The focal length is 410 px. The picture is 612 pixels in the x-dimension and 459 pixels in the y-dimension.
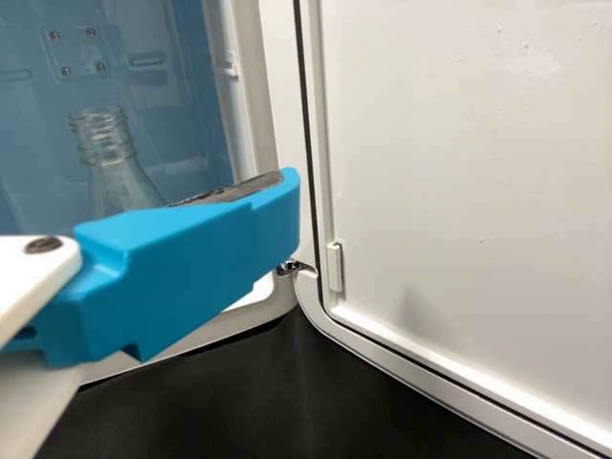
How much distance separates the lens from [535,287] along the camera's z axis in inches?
7.09

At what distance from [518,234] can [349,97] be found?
10.2 cm

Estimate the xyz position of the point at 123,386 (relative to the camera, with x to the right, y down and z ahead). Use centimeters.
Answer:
(-12.3, 10.8, 29.0)

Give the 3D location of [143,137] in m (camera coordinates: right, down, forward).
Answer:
(-0.165, -0.097, 0.435)

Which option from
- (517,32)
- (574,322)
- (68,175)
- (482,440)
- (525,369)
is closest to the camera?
(517,32)

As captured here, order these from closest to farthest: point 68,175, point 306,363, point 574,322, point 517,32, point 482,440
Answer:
point 517,32, point 574,322, point 482,440, point 306,363, point 68,175

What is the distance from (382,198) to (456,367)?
3.91 inches

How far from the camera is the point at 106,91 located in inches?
15.94

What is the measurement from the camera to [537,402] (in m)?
0.20

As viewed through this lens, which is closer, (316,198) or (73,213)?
(316,198)

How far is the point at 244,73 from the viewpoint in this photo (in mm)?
247

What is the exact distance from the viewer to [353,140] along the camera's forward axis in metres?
0.22

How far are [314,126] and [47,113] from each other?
0.995 ft

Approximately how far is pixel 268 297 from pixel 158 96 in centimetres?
24.4

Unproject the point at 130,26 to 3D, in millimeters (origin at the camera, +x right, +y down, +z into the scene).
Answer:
(-158, -188, 388)

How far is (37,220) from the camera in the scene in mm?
439

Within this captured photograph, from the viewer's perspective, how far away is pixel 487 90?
0.539 feet

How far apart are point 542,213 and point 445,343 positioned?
0.304 ft

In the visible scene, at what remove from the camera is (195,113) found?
17.29 inches

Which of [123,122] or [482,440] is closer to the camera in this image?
[482,440]

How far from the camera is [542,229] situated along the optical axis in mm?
169

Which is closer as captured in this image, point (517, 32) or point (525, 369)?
point (517, 32)

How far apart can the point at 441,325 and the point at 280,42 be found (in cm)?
17.5
